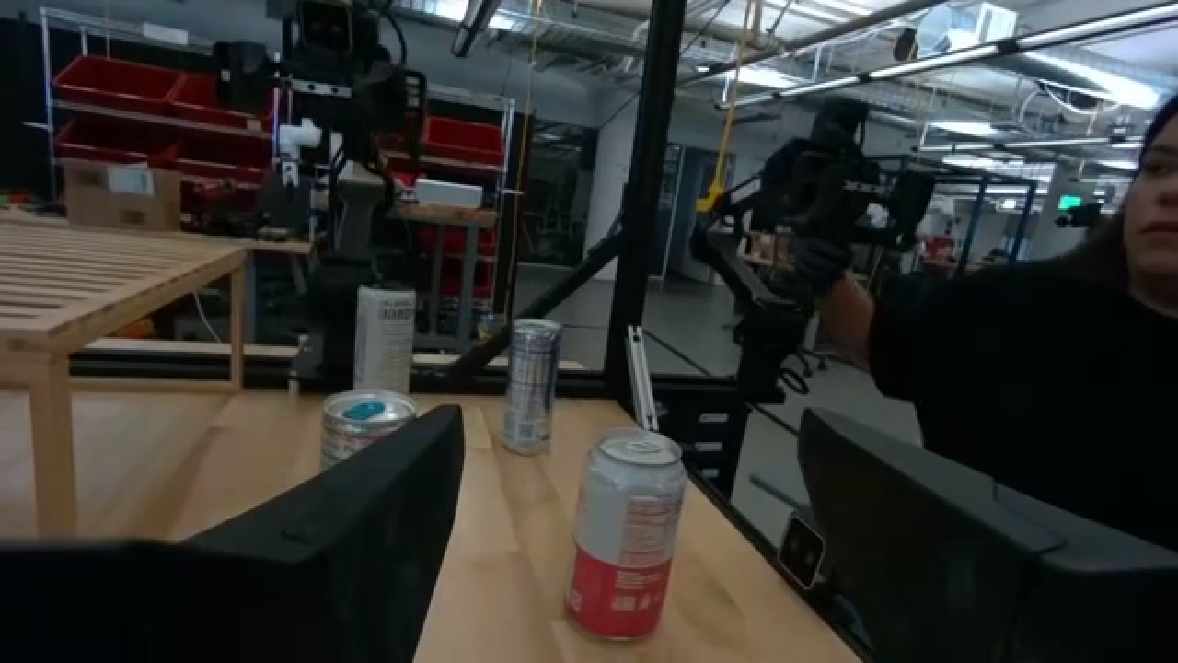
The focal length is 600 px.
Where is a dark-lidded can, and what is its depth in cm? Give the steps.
Position in the image: (534, 358)
Opposite edges: (525, 453), (536, 320)
Size in pixels = sqrt((536 - 525)**2 + (453 - 320)**2) = 133 px
Real size ~ 14.2 cm
Depth = focal length * real size / size in pixels = 600 * 14.2 / 133 = 64.1 cm
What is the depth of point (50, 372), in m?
0.30
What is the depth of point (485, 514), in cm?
50.7
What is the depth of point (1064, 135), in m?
4.44
